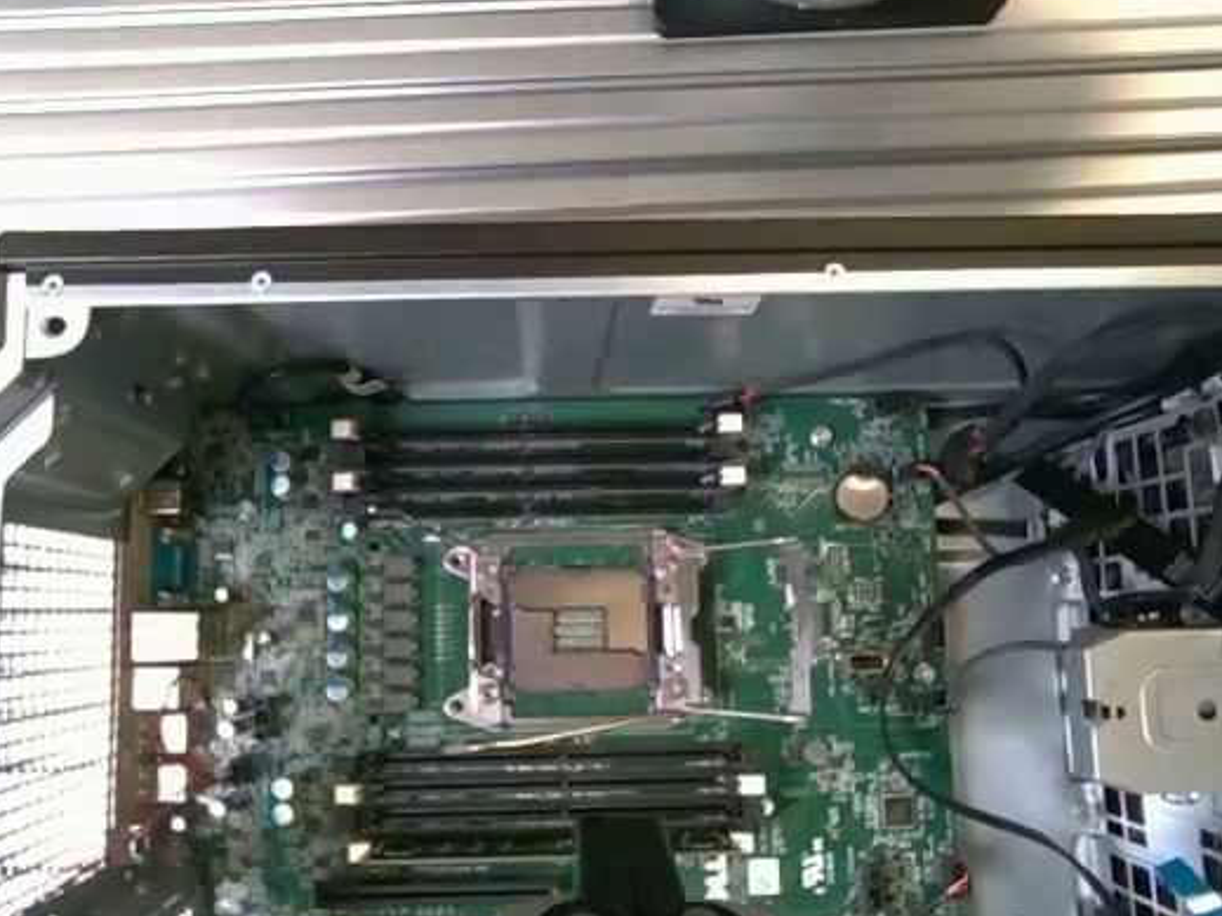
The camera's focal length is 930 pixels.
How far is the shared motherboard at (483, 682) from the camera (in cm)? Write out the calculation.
Physical span ~ 26.4 cm
Opposite edges: (190, 706), (883, 650)
Span in pixels = sqrt((883 - 190)**2 + (706 - 650)**2) = 695 px
Depth = focal length * physical span / span in pixels = 930 * 26.4 / 695 = 35.3 cm
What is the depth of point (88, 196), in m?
0.400
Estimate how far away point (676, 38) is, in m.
0.415
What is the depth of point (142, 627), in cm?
32.9
